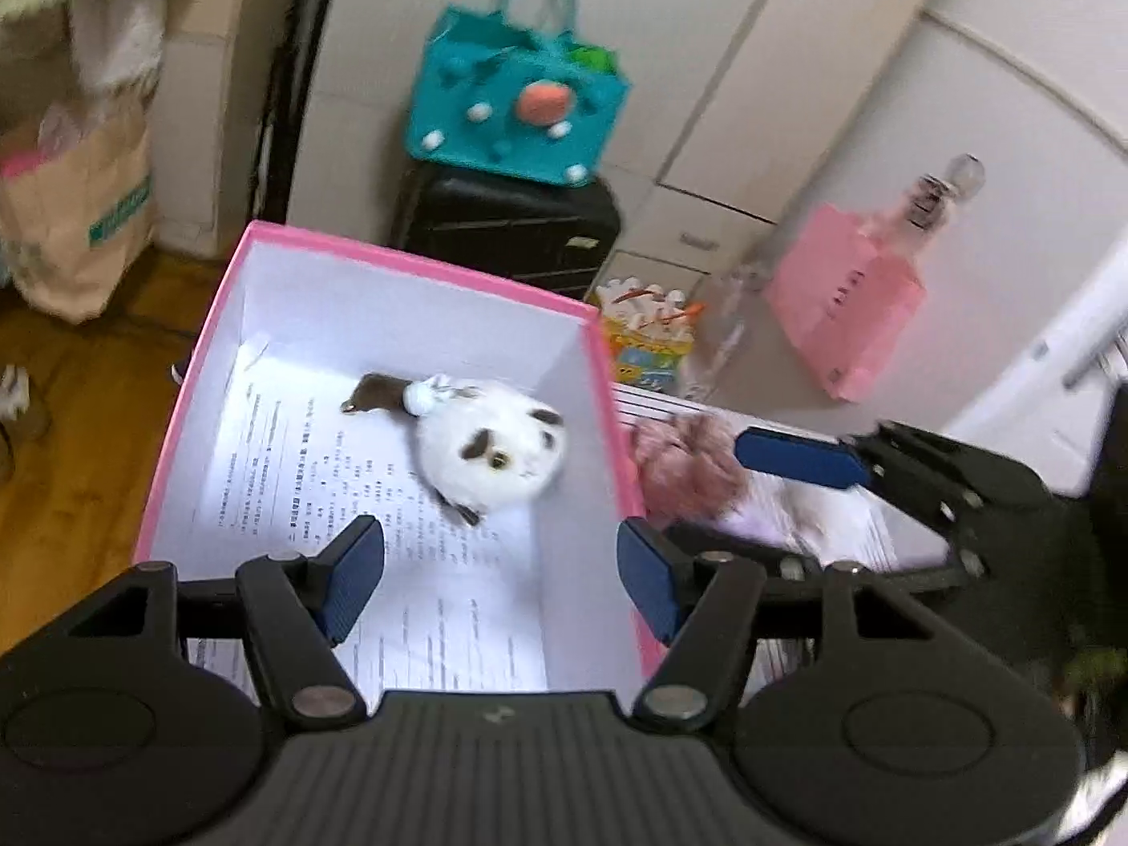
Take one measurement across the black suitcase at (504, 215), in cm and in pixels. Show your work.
Physical span ≈ 36.2 cm
Endpoints: (401, 186), (614, 246)
Span in the image = sqrt((614 - 401)^2 + (246 - 186)^2) = 221 px
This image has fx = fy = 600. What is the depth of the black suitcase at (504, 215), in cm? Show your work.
Distance from the camera = focal length * physical span / span in the image = 600 * 36.2 / 221 = 98.3 cm
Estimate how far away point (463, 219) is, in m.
0.882
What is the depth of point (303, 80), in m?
0.832
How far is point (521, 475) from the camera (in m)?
0.316
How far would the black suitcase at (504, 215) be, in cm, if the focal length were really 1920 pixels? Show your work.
Distance from the camera = focal length * physical span / span in the image = 1920 * 36.2 / 221 = 314.5 cm
